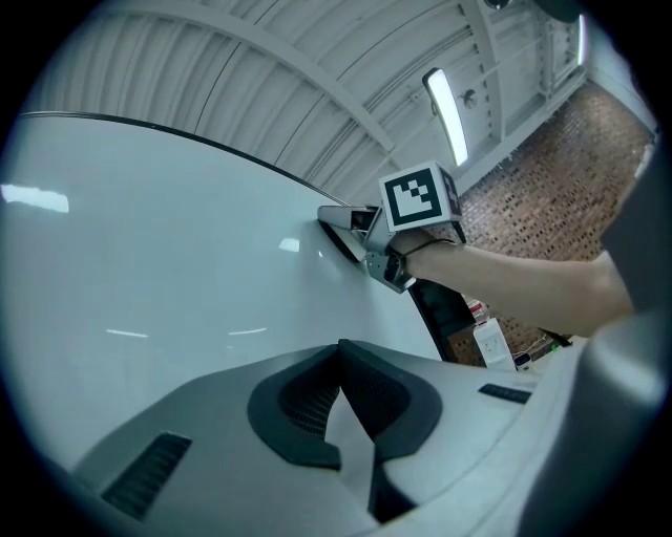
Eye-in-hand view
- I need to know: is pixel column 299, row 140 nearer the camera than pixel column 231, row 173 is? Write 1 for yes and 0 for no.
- 0
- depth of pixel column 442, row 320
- approximately 134.8 centimetres
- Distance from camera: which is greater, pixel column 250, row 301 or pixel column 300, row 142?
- pixel column 300, row 142
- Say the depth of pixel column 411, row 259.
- approximately 19.5 centimetres
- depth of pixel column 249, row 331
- approximately 11.1 centimetres
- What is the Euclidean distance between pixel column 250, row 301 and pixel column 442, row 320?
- approximately 172.6 centimetres
